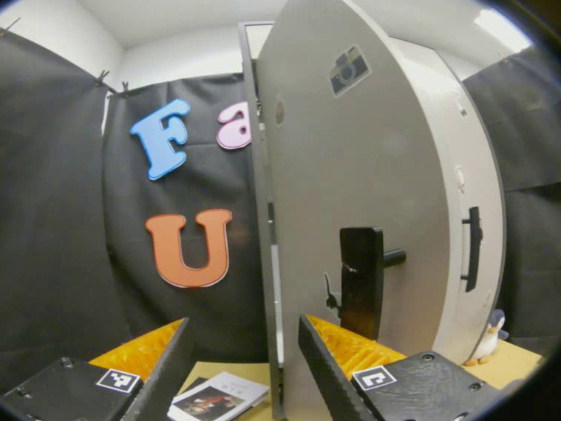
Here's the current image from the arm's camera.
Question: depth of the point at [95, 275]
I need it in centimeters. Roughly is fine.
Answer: 57

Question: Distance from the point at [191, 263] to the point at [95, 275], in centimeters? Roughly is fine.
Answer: 35

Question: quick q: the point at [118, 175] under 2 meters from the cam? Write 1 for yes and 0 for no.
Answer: 1

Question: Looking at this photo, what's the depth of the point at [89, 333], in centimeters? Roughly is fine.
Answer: 46

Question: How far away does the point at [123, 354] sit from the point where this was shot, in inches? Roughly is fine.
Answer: 3

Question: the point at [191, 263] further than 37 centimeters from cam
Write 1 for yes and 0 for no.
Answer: 1

